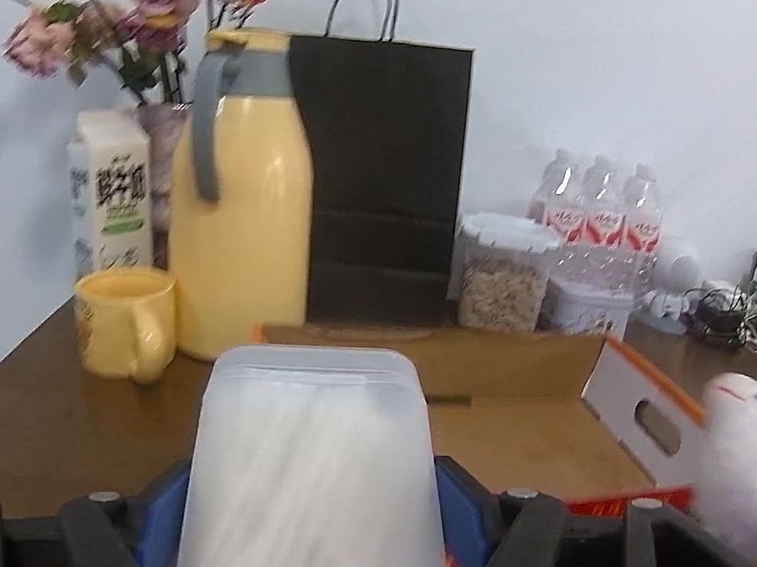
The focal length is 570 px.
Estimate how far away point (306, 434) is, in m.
0.131
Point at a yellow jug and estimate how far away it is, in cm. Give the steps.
Location: (240, 208)
Endpoints: (171, 191), (310, 197)
Size in the image = √((310 - 171)² + (197 - 191)²) = 139 px
Actual size ≈ 13.1 cm
Depth = focal length · actual size / size in the image = 570 · 13.1 / 139 = 53.7 cm
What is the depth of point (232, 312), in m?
0.535
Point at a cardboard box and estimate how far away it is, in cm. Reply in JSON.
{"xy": [564, 416], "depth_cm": 49.3}
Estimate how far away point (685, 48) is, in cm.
63.2
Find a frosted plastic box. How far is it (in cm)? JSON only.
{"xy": [312, 499], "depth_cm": 11.9}
